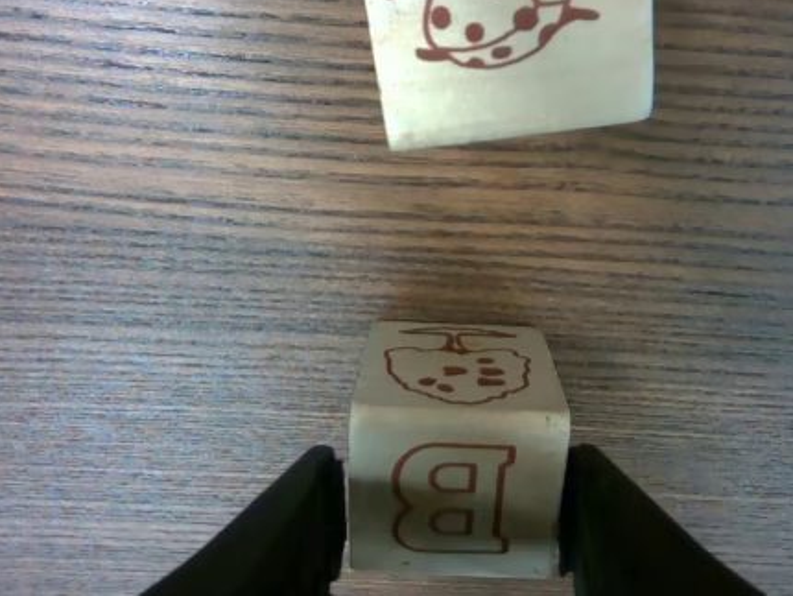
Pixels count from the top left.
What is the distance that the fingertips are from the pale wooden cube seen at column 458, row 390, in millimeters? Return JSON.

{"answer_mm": 18}

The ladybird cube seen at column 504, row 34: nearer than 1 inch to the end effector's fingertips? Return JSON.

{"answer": false}

